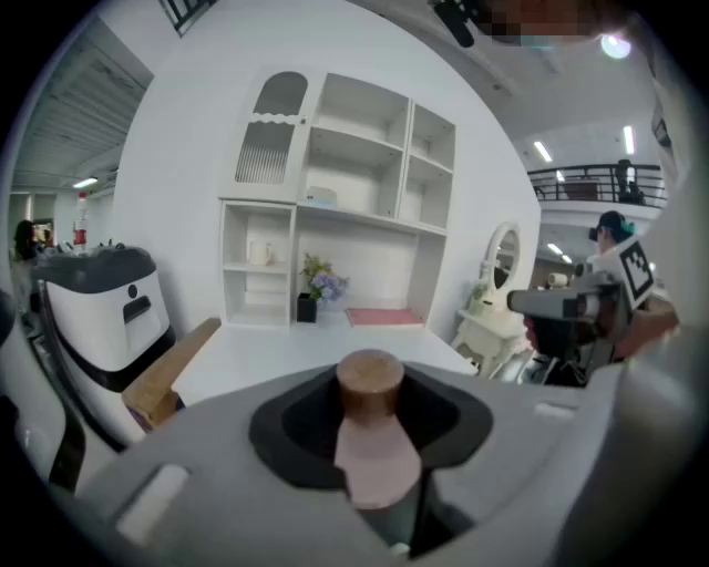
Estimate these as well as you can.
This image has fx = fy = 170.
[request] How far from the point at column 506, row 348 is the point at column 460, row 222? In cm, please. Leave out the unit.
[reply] 103.7
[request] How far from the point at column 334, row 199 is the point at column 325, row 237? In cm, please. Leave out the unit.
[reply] 24.3
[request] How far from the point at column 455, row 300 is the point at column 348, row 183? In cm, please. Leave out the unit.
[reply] 123.9
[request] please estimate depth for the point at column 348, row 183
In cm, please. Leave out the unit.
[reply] 82.8
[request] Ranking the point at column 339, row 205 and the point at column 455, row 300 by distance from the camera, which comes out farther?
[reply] point at column 455, row 300
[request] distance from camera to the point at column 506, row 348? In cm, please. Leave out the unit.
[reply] 98.4
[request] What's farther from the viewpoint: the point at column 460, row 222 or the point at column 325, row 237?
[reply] point at column 460, row 222
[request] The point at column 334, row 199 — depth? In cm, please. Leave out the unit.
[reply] 69.0
